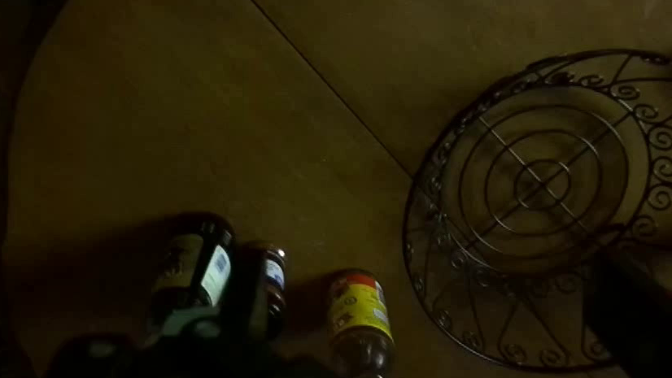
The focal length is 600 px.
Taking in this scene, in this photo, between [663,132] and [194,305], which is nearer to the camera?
[194,305]

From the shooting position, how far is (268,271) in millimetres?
563

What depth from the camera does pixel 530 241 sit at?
625 millimetres

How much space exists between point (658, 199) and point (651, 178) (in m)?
0.023

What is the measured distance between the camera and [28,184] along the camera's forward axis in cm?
58.3

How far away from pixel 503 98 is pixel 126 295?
1.441ft

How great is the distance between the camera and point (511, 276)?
0.636m

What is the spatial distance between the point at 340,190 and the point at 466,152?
0.420 feet

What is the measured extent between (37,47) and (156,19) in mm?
113

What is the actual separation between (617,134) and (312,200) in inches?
11.75

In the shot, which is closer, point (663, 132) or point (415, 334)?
point (663, 132)

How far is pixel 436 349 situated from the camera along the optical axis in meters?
0.679

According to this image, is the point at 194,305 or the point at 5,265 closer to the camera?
the point at 194,305

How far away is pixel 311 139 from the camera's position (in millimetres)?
579

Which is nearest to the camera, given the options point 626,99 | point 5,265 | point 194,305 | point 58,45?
point 194,305

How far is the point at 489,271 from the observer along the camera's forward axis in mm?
632

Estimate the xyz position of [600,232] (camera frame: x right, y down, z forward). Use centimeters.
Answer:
(27.0, 4.5, 62.3)

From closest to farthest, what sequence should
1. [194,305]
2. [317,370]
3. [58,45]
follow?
[317,370] < [194,305] < [58,45]

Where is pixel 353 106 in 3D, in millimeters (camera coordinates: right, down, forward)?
(16, -78, 570)

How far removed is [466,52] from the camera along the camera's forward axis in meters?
0.556

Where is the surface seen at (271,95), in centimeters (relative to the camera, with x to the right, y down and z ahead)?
(-6.1, -8.7, 56.1)

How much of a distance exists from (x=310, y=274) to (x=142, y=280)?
0.181 m

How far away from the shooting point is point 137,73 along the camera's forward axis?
548 mm
